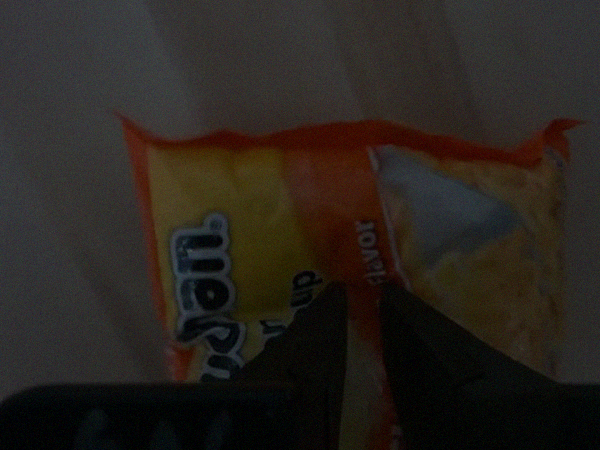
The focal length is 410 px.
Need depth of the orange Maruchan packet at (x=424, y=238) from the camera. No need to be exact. ~0.10 m.
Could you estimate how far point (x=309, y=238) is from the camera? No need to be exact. ~0.10 m.
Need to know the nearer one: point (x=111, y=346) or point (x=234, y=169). Point (x=234, y=169).
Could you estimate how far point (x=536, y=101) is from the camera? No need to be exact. ~0.13 m.
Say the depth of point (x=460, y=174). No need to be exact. ~0.10 m.
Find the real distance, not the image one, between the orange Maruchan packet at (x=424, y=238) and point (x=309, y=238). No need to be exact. ~0.03 m.
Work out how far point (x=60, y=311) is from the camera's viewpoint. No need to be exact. ~0.12 m.
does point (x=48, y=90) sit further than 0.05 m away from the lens Yes.
